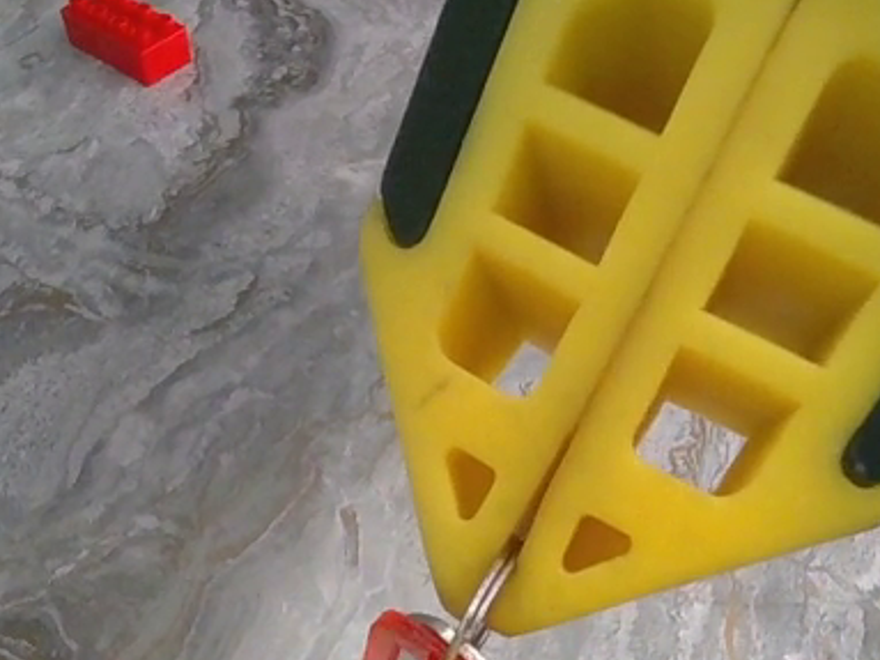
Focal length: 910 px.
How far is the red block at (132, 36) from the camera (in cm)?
46.5
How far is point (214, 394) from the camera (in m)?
0.347
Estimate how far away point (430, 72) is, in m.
0.076
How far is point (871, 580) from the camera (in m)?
0.307
